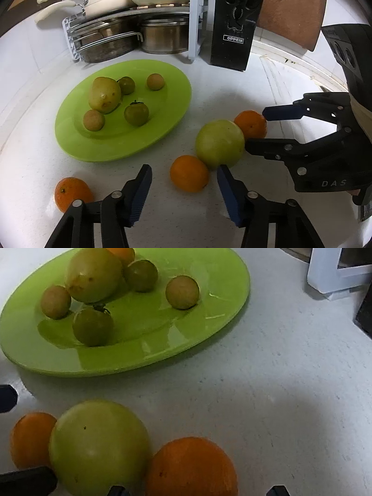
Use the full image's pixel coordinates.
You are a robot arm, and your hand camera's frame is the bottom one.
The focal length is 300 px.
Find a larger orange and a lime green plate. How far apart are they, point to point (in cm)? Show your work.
Larger orange: at (191, 482), depth: about 11.2 cm
Lime green plate: at (222, 305), depth: about 20.5 cm
Gap across the image: about 10.5 cm
Depth gap = 20.5 - 11.2 = 9.3 cm
Distance = sqrt(gap across the image^2 + depth gap^2) = sqrt(10.5^2 + 9.3^2) = 14.0 cm
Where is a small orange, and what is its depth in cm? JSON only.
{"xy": [31, 439], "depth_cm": 13.6}
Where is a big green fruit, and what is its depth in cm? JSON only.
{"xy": [99, 448], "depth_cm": 11.6}
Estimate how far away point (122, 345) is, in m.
0.19
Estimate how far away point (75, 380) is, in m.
0.19
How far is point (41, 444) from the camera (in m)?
0.14
